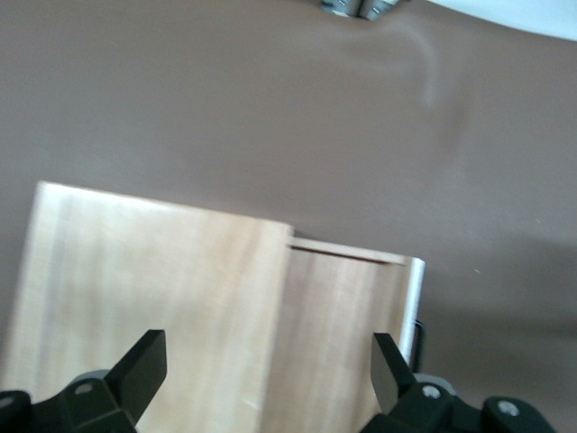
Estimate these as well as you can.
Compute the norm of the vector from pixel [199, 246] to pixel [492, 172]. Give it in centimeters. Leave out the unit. 50.5
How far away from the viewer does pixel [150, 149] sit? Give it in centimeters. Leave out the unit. 56.8
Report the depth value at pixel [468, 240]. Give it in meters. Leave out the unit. 0.581
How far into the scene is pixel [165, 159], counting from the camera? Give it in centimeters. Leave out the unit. 56.8
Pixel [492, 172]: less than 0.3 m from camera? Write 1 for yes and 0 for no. 0
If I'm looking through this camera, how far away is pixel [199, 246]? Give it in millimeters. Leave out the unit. 354
